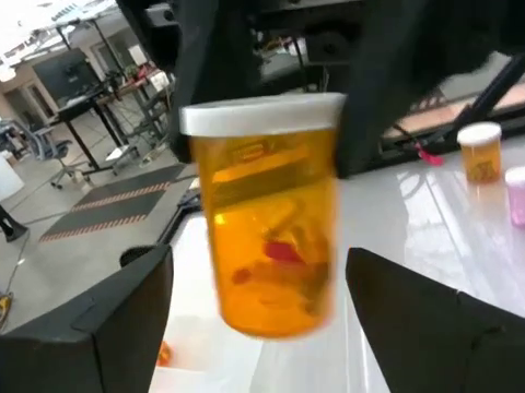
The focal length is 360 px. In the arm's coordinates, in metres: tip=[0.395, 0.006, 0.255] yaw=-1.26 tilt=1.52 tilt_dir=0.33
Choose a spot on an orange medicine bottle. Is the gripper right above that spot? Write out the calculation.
Orange medicine bottle: pixel (270, 240)
Spot straight below the gripper: (262, 261)
Gap right in the picture ≈ 0.006 m
Gap up in the picture ≈ -0.007 m, ignoring height (the point only appears above the landing spot because of the viewpoint)
Picture right, in the arm's axes = (cos(yaw), sin(yaw)) = (cos(-1.26), sin(-1.26)) = (0.306, -0.952)
Picture up, in the arm's axes = (-sin(yaw), cos(yaw)) = (0.952, 0.306)
Move = gap right * picture right + gap up * picture up = 0.006 * (0.306, -0.952) + (-0.007) * (0.952, 0.306) = (-0.005, -0.008) m
Goal = tip + move = (0.395, 0.006) + (-0.005, -0.008) = (0.390, -0.002) m
Length of the move = sqrt((-0.005)^2 + (-0.008)^2) = 0.009 m
Lined up (within 0.02 m)? 0.009 < 0.02, so yes
